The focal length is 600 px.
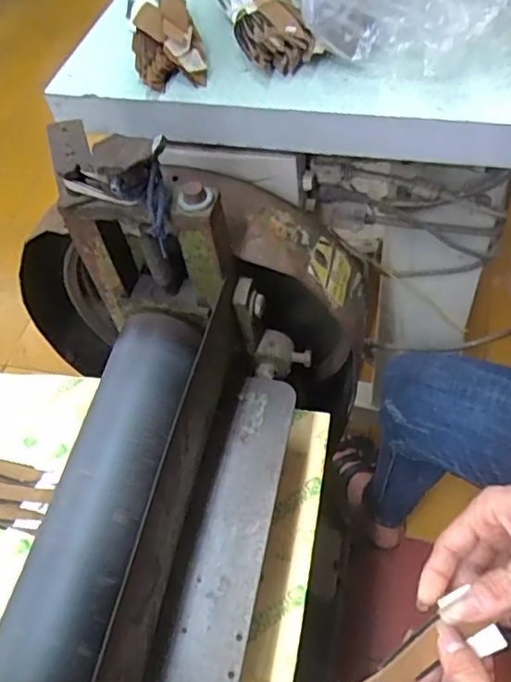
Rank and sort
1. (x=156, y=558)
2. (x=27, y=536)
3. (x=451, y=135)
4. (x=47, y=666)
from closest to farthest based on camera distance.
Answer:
1. (x=47, y=666)
2. (x=156, y=558)
3. (x=451, y=135)
4. (x=27, y=536)

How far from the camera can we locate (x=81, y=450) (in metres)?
0.407

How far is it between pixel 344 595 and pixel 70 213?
76.8cm

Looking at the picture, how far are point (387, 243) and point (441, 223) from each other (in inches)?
3.27

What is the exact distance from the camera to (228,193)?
0.494 metres

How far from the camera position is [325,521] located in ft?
2.685

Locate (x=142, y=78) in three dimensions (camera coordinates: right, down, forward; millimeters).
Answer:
(-91, -211, 491)

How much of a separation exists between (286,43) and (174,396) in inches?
11.14

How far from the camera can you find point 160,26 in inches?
19.34

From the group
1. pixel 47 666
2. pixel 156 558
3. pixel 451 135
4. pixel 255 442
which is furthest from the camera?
pixel 255 442

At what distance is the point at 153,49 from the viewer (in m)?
0.491

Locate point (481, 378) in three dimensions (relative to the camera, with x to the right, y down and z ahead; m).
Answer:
(0.218, 0.036, 0.572)

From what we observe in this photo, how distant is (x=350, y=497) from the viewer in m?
0.959

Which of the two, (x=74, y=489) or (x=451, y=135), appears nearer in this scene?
(x=74, y=489)

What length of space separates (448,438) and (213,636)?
0.982 feet

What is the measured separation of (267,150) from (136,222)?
0.472 ft

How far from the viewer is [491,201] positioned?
60.2 centimetres

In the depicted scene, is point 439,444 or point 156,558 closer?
point 156,558

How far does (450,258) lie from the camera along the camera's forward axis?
0.684m

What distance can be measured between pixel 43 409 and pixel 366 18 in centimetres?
47.5

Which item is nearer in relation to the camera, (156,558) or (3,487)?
(156,558)

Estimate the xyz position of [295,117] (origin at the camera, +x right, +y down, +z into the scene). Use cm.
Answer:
(3.1, -16.9, 45.9)

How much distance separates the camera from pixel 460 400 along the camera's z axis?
0.567 meters
